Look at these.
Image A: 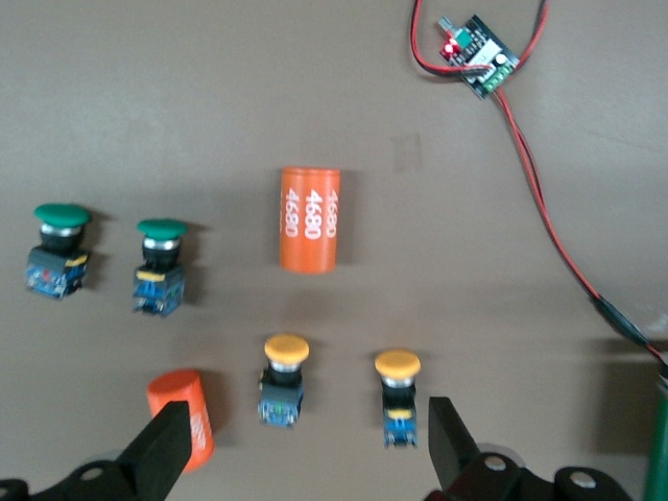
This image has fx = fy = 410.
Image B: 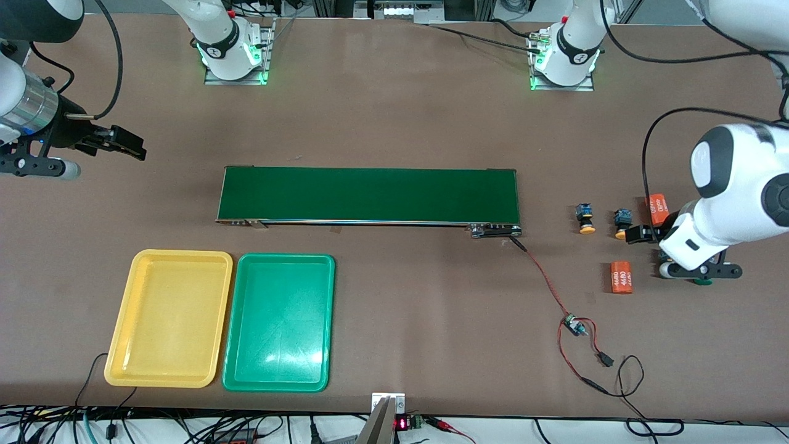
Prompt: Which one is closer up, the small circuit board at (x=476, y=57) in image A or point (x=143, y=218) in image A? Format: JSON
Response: {"estimate": "small circuit board at (x=476, y=57) in image A"}

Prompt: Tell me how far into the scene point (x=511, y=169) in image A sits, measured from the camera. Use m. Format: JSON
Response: {"estimate_m": 0.322}

